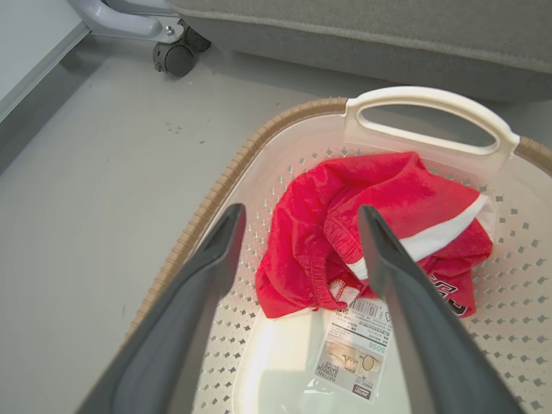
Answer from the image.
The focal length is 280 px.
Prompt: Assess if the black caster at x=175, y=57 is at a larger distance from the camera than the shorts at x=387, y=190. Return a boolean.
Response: True

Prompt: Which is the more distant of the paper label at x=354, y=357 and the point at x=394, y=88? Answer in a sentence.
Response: In terms of distance to the camera, between the paper label at x=354, y=357 and the point at x=394, y=88 the larger belongs to the paper label at x=354, y=357.

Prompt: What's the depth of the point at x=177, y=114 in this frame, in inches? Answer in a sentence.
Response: The range from the camera to the point at x=177, y=114 is 17.7 in.

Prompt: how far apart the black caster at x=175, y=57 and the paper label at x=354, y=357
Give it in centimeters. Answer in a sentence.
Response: The distance from the black caster at x=175, y=57 to the paper label at x=354, y=357 is 49.8 cm.

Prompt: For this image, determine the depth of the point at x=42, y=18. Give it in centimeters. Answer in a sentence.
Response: The camera is separated from the point at x=42, y=18 by 43.3 cm.

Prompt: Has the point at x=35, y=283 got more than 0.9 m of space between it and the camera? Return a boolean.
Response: False

